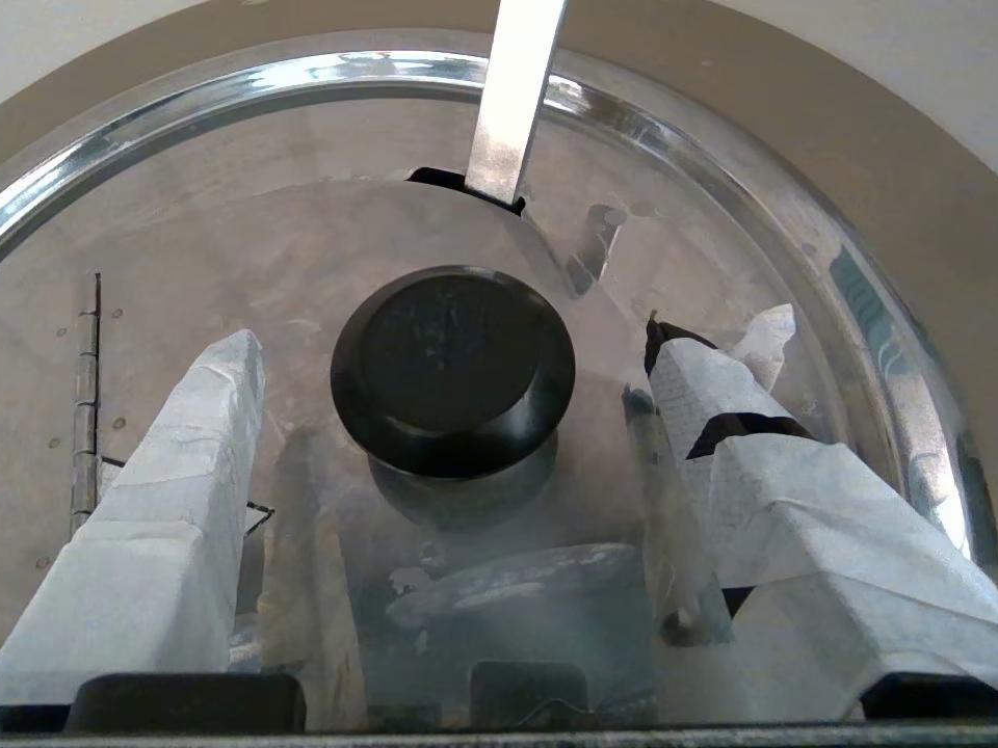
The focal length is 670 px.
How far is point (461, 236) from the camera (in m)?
0.167
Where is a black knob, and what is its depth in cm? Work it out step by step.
Position in the image: (450, 380)
Edges: (331, 372), (574, 372)
Size in pixels = 574 - 331 = 243 px
Real size ≈ 4.5 cm
Distance = focal length * real size / size in pixels = 670 * 4.5 / 243 = 12.4 cm
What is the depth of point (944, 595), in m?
0.069
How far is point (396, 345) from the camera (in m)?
0.124
